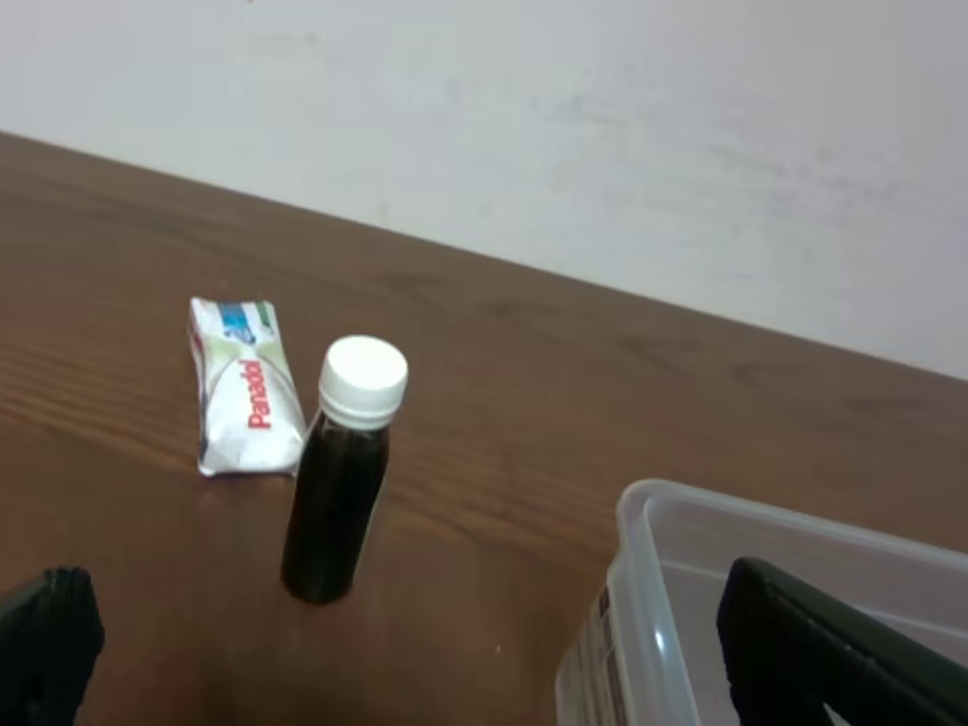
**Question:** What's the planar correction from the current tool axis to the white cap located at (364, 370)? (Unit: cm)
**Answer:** 1.0 centimetres left, 2.7 centimetres down.

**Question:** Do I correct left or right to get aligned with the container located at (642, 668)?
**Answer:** Right.

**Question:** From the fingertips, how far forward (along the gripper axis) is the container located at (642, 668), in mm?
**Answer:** Roughly 41 millimetres.

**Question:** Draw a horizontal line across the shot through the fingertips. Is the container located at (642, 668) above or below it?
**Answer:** Below.

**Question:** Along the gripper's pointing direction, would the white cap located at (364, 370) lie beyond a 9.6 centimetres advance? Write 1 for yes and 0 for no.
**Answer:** 1

